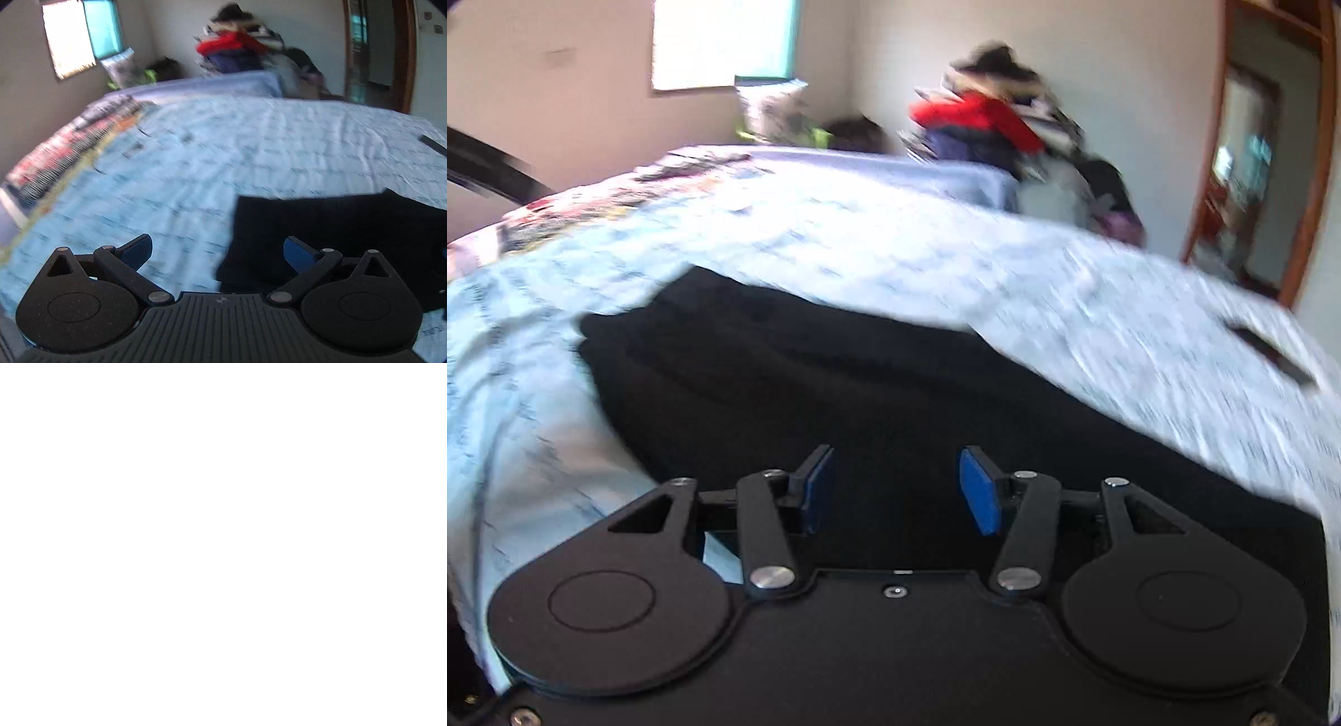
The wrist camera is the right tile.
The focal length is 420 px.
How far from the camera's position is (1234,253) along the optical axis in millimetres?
2897

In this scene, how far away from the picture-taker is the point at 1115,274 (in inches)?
20.50

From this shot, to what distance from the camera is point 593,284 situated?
385mm

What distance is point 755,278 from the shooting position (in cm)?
40.6

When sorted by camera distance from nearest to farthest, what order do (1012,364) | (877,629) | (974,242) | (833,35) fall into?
(877,629) → (1012,364) → (974,242) → (833,35)

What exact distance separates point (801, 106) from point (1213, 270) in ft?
11.648

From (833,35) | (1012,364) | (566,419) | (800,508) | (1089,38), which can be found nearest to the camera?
(800,508)

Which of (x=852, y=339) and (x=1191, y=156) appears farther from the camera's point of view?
(x=1191, y=156)

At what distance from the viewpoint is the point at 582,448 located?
0.186m

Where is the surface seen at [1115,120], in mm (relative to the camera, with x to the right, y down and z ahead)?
(1301, -1444, 1924)

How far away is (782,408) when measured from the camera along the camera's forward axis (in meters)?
0.244

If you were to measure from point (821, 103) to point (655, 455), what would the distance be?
3.132 m

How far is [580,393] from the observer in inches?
9.00

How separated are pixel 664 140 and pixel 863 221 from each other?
6.677 ft

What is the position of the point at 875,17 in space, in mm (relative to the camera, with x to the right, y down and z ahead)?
(-171, -2618, 2335)

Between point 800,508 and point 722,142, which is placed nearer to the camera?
point 800,508

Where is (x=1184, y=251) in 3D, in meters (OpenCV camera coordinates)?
(1.750, -0.679, 2.044)

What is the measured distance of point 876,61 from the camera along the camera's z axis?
251.8 cm

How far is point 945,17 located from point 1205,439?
10.051 feet

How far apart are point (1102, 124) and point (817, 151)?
5.730ft

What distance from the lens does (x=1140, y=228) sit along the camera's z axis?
2038mm
